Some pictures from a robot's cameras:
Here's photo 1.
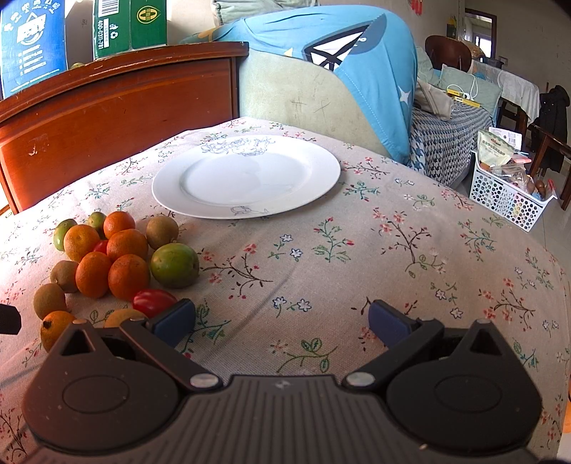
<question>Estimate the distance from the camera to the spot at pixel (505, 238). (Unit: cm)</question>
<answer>19.9 cm.</answer>
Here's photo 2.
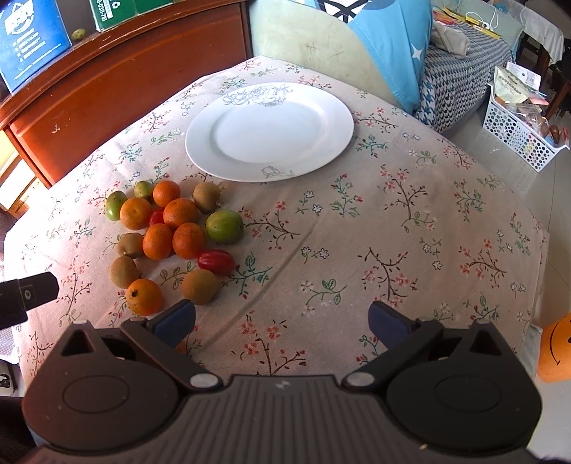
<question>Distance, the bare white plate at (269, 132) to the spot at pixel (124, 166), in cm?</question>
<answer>19.9 cm.</answer>
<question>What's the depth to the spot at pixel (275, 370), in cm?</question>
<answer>17.5 cm.</answer>
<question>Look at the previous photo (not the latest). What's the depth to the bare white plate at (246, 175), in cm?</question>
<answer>28.4 cm.</answer>
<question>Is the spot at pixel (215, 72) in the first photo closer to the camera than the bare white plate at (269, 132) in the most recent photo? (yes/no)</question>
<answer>No.</answer>
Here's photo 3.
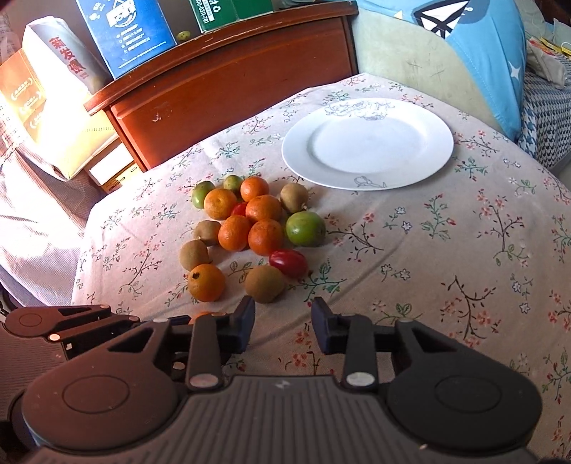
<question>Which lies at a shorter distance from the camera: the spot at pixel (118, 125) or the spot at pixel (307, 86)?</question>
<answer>The spot at pixel (118, 125).</answer>
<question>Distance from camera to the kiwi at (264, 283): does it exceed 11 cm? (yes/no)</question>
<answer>Yes.</answer>
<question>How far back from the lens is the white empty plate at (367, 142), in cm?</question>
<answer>28.5 cm.</answer>
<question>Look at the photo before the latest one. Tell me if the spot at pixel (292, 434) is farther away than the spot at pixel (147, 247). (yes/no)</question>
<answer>No.</answer>
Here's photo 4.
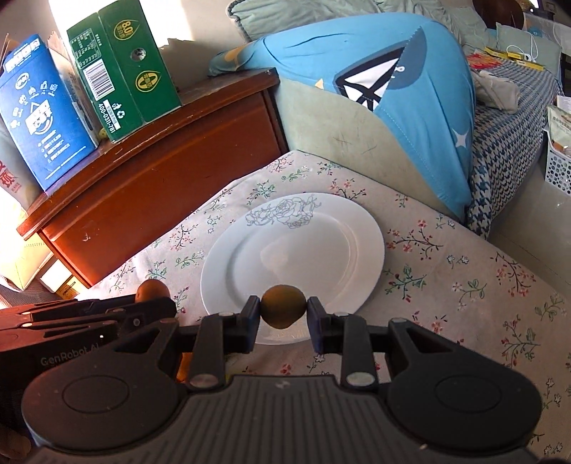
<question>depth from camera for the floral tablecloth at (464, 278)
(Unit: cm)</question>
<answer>20.4 cm.</answer>
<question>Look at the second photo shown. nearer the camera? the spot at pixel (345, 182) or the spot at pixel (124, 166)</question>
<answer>The spot at pixel (345, 182).</answer>
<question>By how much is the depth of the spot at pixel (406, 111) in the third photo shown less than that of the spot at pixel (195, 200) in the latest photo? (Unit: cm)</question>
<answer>13.1 cm.</answer>
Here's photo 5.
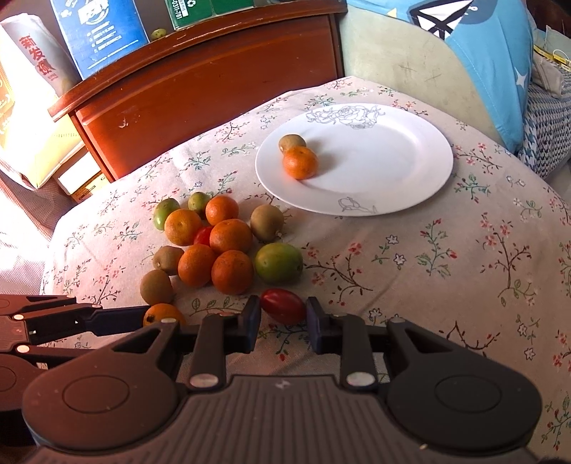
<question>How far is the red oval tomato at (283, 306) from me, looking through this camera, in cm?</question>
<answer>14.0 cm.</answer>
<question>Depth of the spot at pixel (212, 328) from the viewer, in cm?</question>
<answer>8.4 cm.</answer>
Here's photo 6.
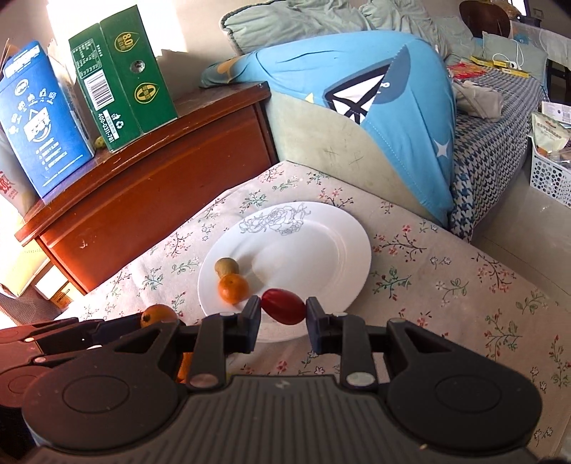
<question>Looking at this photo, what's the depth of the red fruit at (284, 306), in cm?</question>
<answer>13.5 cm.</answer>
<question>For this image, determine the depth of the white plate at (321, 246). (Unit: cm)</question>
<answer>30.8 cm.</answer>
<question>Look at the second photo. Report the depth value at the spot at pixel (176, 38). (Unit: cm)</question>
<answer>31.0 cm.</answer>
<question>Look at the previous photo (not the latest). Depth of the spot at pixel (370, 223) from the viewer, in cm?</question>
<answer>20.2 cm.</answer>
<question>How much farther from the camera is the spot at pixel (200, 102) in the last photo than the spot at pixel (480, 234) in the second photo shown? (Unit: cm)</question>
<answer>18.8 cm.</answer>
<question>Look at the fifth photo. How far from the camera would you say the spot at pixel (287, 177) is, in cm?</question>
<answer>24.7 cm.</answer>
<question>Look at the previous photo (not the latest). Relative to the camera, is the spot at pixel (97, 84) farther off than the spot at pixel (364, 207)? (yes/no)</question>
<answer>Yes.</answer>
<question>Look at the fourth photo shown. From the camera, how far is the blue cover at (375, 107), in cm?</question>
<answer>25.1 cm.</answer>
